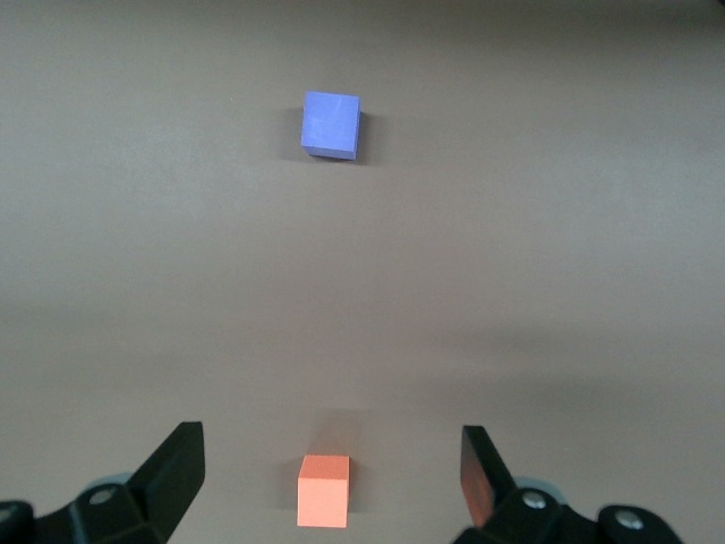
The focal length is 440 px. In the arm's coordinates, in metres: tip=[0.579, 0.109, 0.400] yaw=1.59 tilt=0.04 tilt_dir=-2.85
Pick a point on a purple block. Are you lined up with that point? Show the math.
Purple block: at (330, 125)
Where the gripper would land: (357, 297)
Gap right in the image: about -0.026 m
Gap up in the image: about 0.199 m
Image right, in the arm's axes = (cos(yaw), sin(yaw)) = (cos(1.59), sin(1.59)) = (-0.019, 1.000)
Image up, in the arm's axes = (-sin(yaw), cos(yaw)) = (-1.000, -0.019)
Move = gap right * image right + gap up * image up = -0.026 * (-0.019, 1.000) + 0.199 * (-1.000, -0.019) = (-0.199, -0.030) m
Target = tip + move = (0.579, 0.109) + (-0.199, -0.030) = (0.380, 0.079) m
Length of the move = sqrt((-0.199)^2 + (-0.030)^2) = 0.201 m
Lined up (within 0.02 m)? 0.201 >= 0.02, so no
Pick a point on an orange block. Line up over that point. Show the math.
Orange block: at (323, 492)
Where the gripper would land: (357, 297)
Gap right in the image: about -0.045 m
Gap up in the image: about -0.234 m
Image right, in the arm's axes = (cos(yaw), sin(yaw)) = (cos(1.59), sin(1.59)) = (-0.019, 1.000)
Image up, in the arm's axes = (-sin(yaw), cos(yaw)) = (-1.000, -0.019)
Move = gap right * image right + gap up * image up = -0.045 * (-0.019, 1.000) + (-0.234) * (-1.000, -0.019) = (0.235, -0.041) m
Target = tip + move = (0.579, 0.109) + (0.235, -0.041) = (0.814, 0.068) m
Length of the move = sqrt(0.235^2 + (-0.041)^2) = 0.239 m
Lined up before moving (within 0.02 m)? 0.239 >= 0.02, so no
